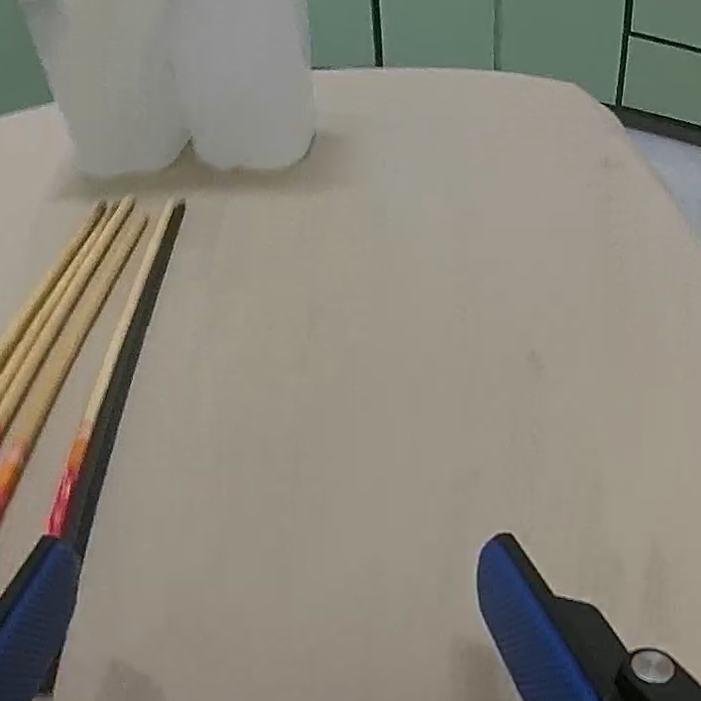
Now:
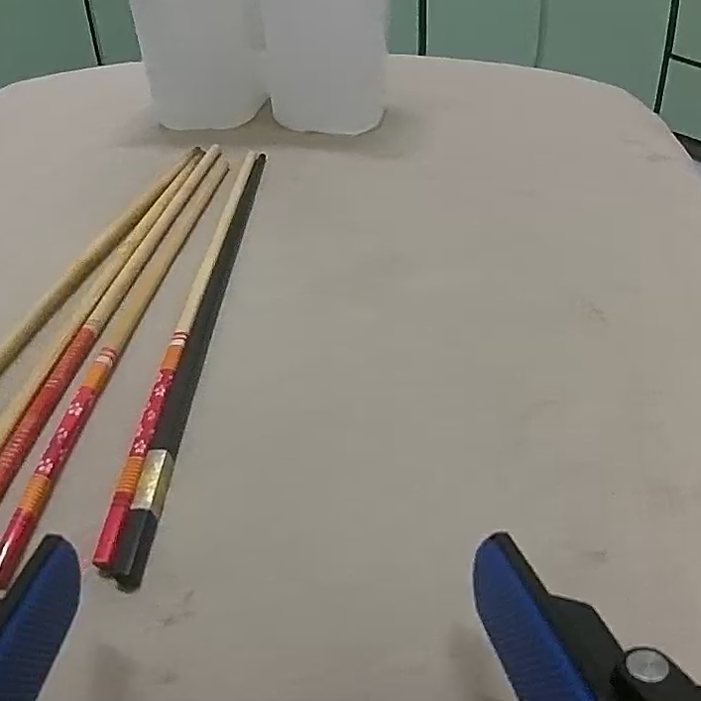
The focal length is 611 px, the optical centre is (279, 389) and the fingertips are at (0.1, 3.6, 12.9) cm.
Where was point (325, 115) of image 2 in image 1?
[250, 149]
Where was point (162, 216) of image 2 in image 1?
[71, 285]
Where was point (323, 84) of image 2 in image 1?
[245, 117]
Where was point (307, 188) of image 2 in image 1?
[227, 236]
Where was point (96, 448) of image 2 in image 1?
[10, 548]
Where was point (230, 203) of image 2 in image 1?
[145, 262]
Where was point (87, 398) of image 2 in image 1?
out of view
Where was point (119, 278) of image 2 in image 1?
[28, 361]
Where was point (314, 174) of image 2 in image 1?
[236, 218]
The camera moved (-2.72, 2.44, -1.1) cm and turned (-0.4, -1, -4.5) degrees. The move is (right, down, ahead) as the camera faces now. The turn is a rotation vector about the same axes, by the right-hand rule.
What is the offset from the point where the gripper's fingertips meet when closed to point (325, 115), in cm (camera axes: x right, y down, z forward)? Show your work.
Match in image 1: (250, 149)
Lens distortion: too large to triangulate
Depth by eye ≈ 31.8 cm
Right of the camera ≈ 2.6 cm
Down from the camera ≈ -15.4 cm
Offset = (right, down, depth) - fingertips = (2.6, -15.4, 31.8) - (0.1, 3.6, 12.9) = (2.5, -19.0, 18.9) cm
Between the fingers? no
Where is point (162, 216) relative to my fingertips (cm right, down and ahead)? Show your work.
Match in image 1: (71, 285)
Lens distortion: small
Without the rotation = (71, 285) rotated by (0.4, 1, 4.5) degrees = (91, 266)
Disparity in x = 91 - 162 = -71 px
Pixels from centre = 91 - 279 = -188 px
Depth = (focal length × move right - pixels from centre × move ahead) / disparity = (611 × (-2.72) - (-188) × (-1.1)) / (-71) = (-1661.92 - 206.8) / (-71) = -1868.72 / (-71) = 26.3 cm
Right of the camera ≈ -5.2 cm
Down from the camera ≈ -7.7 cm
Offset = (right, down, depth) - fingertips = (-5.2, -7.7, 26.3) - (0.1, 3.6, 12.9) = (-5.3, -11.3, 13.4) cm
Between the fingers? no
